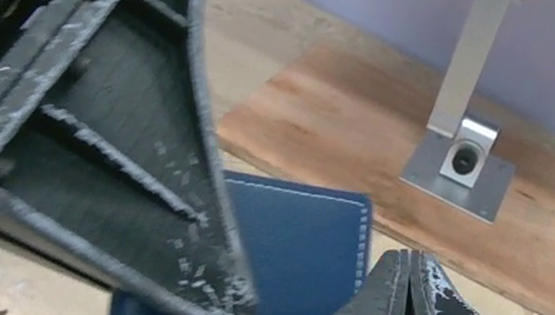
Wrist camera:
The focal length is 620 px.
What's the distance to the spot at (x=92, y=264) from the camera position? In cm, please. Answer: 15.4
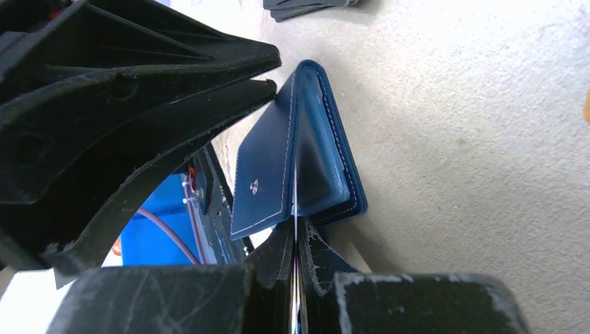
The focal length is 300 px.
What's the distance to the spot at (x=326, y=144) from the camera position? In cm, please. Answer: 13.6
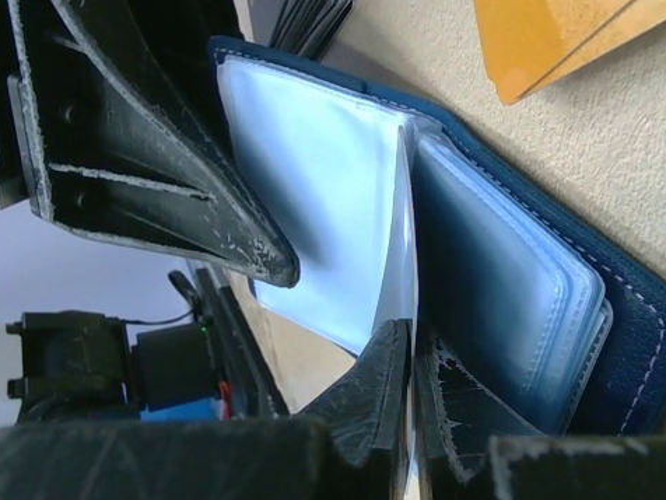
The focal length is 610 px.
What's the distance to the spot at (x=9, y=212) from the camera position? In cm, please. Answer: 69.7
